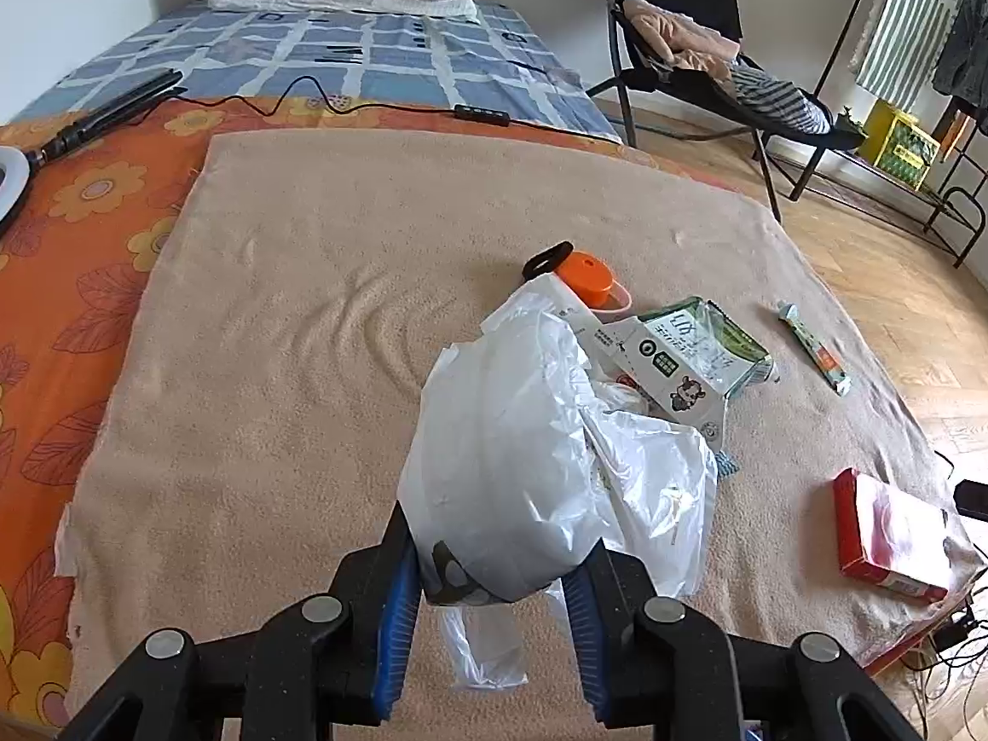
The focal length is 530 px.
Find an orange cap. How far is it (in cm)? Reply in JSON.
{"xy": [584, 271], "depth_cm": 36.7}
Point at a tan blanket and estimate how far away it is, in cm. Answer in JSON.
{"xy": [319, 268], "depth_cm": 33.8}
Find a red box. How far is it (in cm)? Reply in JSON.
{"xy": [892, 537], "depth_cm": 28.9}
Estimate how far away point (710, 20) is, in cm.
129.6
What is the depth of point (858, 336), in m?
0.481
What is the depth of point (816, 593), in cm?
26.2
